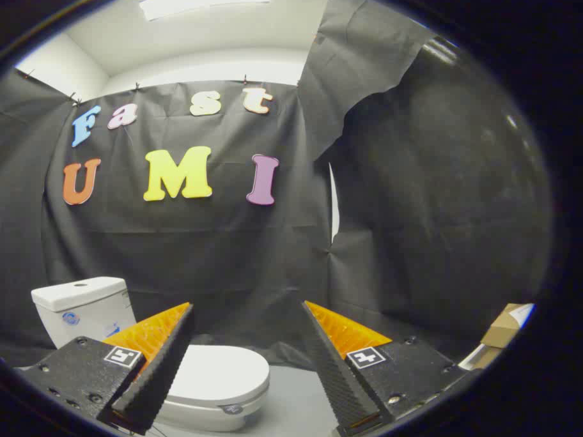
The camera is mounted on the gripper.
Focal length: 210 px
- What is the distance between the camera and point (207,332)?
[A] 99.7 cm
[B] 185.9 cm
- [A] 99.7 cm
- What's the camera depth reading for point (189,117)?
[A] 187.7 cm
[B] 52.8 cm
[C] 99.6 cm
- [C] 99.6 cm
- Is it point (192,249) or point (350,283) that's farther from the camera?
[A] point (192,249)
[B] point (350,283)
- [A] point (192,249)
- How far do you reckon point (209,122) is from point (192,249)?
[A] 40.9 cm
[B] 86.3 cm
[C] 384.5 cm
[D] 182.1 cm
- [B] 86.3 cm
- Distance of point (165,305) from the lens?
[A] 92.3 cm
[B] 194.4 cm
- [A] 92.3 cm
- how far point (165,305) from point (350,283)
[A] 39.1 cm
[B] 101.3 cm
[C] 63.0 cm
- [B] 101.3 cm
